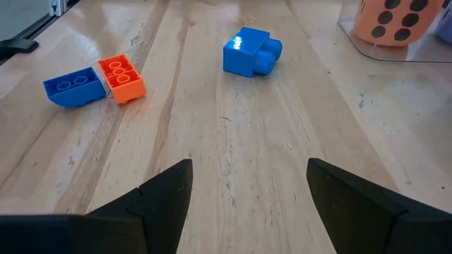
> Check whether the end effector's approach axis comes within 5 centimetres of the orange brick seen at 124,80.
no
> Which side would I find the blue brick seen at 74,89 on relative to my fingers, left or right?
Should be left.
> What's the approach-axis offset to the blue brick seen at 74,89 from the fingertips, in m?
About 0.127 metres along the axis.
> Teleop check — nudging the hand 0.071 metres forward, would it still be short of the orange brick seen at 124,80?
yes
